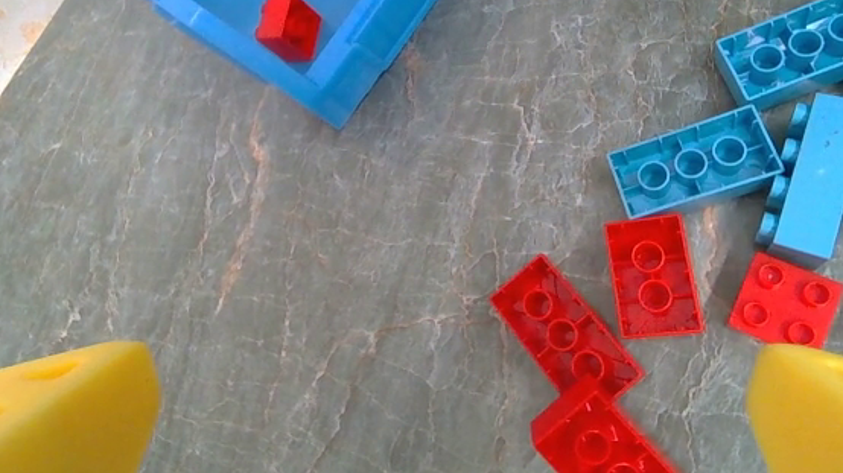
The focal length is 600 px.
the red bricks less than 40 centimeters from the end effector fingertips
yes
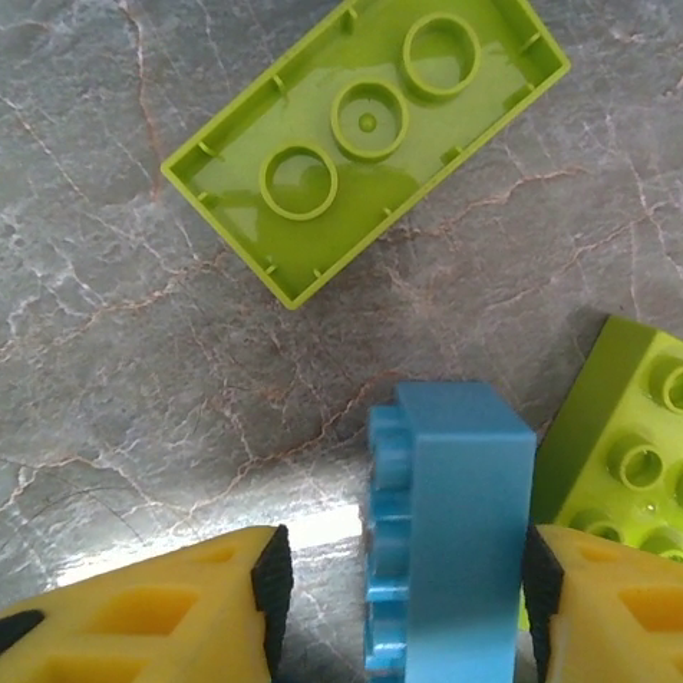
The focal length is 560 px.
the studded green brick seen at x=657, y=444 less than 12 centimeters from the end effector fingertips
yes
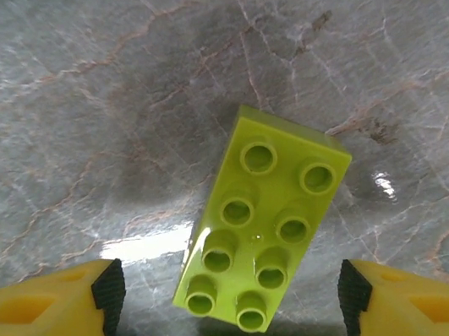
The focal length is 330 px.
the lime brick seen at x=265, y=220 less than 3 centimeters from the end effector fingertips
yes
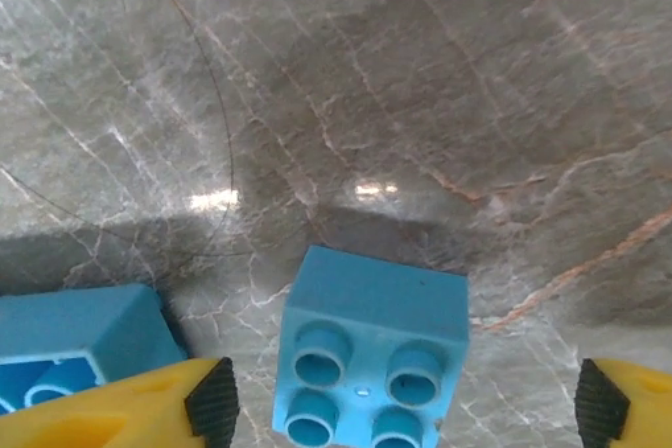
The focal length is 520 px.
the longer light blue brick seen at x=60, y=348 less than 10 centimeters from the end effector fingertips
yes
